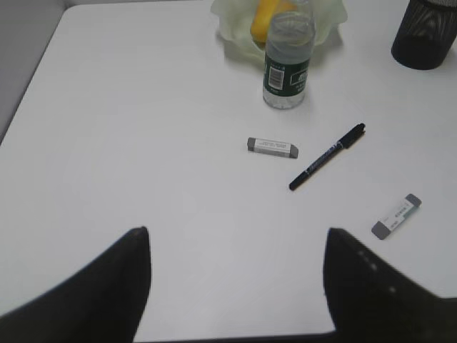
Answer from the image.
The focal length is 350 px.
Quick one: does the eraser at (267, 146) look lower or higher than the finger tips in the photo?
Higher.
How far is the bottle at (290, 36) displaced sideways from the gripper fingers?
Right by 67mm.
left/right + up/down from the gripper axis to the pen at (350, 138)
Right by 149mm, then down by 61mm.
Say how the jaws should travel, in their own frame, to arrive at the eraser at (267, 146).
Right by 44mm, then down by 69mm, then forward by 321mm.
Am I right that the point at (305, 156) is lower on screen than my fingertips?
No.
